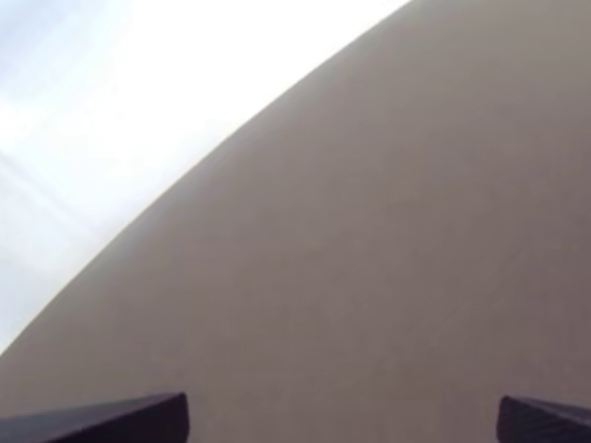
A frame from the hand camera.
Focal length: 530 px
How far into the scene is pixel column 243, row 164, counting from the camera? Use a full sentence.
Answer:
The photo places pixel column 243, row 164 at a depth of 398 millimeters.
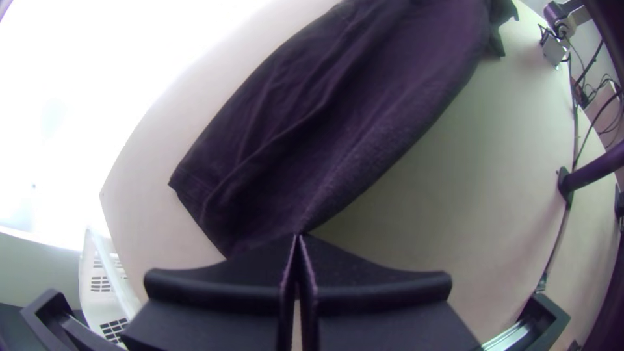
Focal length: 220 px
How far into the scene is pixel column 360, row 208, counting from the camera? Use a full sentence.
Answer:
The photo places pixel column 360, row 208 at a depth of 237 millimeters.
